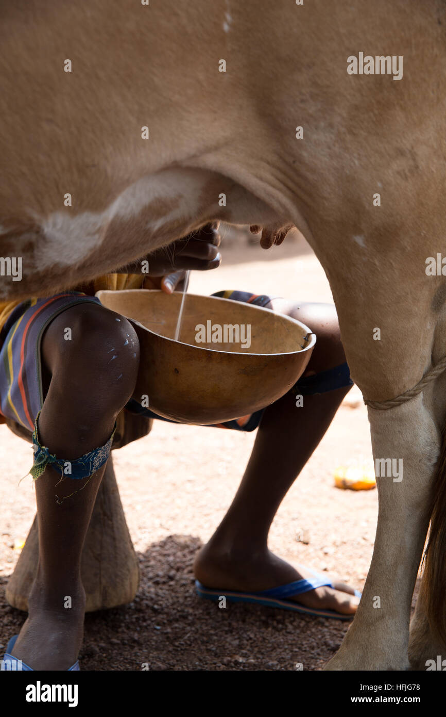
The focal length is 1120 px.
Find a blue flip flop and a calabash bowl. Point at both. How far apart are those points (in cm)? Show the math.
Blue flip flop: at (278, 597), depth ≈ 161.0 cm
Calabash bowl: at (209, 362), depth ≈ 135.7 cm
Difference across the image ≈ 35.0 cm
Depth difference = 161.0 - 135.7 = 25.3 cm
Total distance = sqrt(difference across the image^2 + depth difference^2) = sqrt(35.0^2 + 25.3^2) = 43.2 cm
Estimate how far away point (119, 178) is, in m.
1.150
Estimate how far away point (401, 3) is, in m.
1.147
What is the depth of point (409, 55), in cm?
115.6
